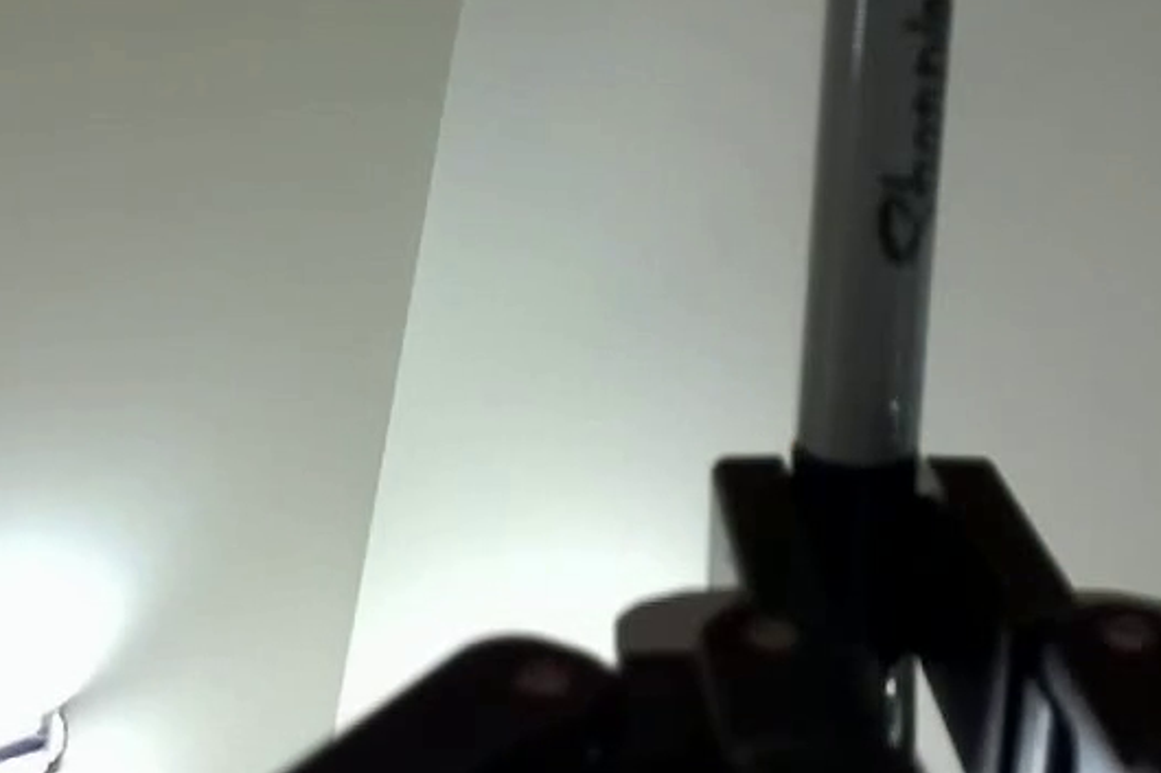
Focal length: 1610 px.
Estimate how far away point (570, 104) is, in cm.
154.6
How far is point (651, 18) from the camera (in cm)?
147.1
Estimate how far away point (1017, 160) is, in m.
1.25
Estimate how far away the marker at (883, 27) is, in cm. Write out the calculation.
True size: about 1.1 cm
Endpoints: (826, 23), (949, 32)
Apparent size = sqrt((949 - 826)^2 + (32 - 23)^2) = 123 px
Depth = focal length * true size / apparent size = 1610 * 1.1 / 123 = 14.4 cm
